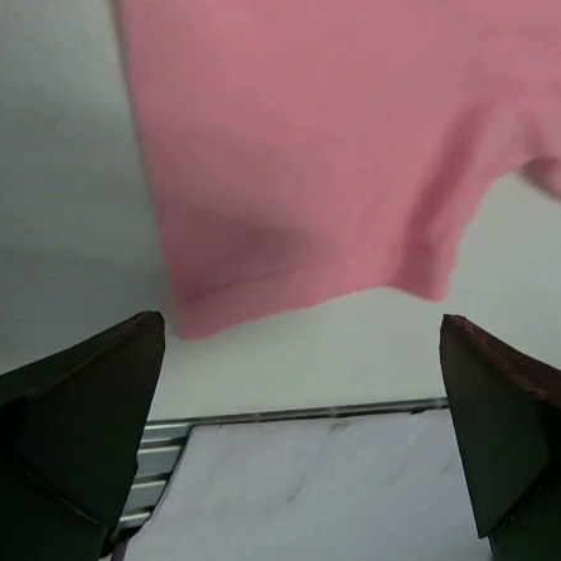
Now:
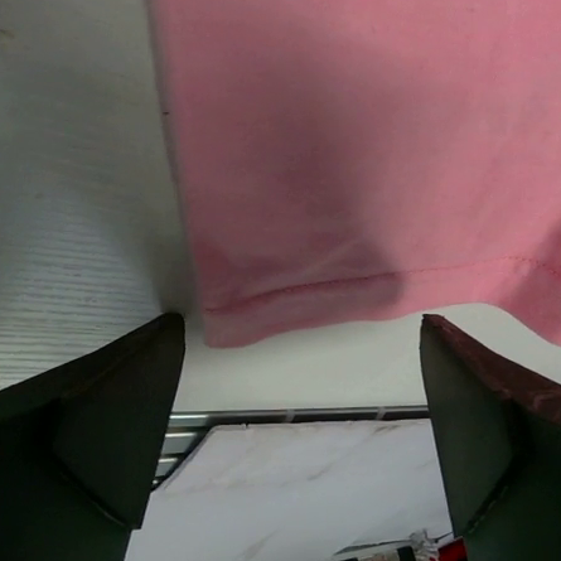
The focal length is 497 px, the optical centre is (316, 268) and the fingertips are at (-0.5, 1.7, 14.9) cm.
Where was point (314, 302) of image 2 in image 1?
[258, 292]
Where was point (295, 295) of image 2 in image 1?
[244, 287]
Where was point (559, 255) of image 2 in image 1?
[415, 237]
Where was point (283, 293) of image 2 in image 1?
[234, 285]
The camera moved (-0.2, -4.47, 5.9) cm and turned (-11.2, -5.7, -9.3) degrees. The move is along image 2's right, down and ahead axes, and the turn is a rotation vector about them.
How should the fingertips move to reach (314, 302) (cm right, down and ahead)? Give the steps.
In image 1: (258, 292)
Lens distortion: small
Corrected for the turn = (258, 292) rotated by (11.2, 5.7, 9.3) degrees = (312, 189)
Disparity in y = 189 - 302 = -113 px
Pixels from centre = 189 - 268 = -79 px
Depth = (focal length * move down - pixels from centre * move ahead) / disparity = (497 * (-4.47) - (-79) * 5.9) / (-113) = (-2221.59 - (-466.1)) / (-113) = -1755.49 / (-113) = 15.5 cm
Right of the camera = (x - centre x) * depth / focal length = (314 - 316) * 15.5 / 497 = -0.1 cm
Down from the camera = (y - centre y) * depth / focal length = (302 - 268) * 15.5 / 497 = 1.1 cm
From the fingertips = (right, down, depth) - fingertips = (-0.1, 1.1, 15.5) - (-0.5, 1.7, 14.9) = (0.4, -0.6, 0.6) cm
Between the fingers? maybe
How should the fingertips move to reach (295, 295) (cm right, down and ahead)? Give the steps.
In image 1: (244, 287)
Lens distortion: small
Corrected for the turn = (244, 287) rotated by (11.2, 5.7, 9.3) degrees = (299, 182)
Disparity in y = 182 - 295 = -113 px
Pixels from centre = 182 - 268 = -86 px
Depth = (focal length * move down - pixels from centre * move ahead) / disparity = (497 * (-4.47) - (-86) * 5.9) / (-113) = (-2221.59 - (-507.4)) / (-113) = -1714.19 / (-113) = 15.2 cm
Right of the camera = (x - centre x) * depth / focal length = (295 - 316) * 15.2 / 497 = -0.6 cm
Down from the camera = (y - centre y) * depth / focal length = (295 - 268) * 15.2 / 497 = 0.8 cm
From the fingertips = (right, down, depth) - fingertips = (-0.6, 0.8, 15.2) - (-0.5, 1.7, 14.9) = (-0.1, -0.9, 0.3) cm
Between the fingers? maybe
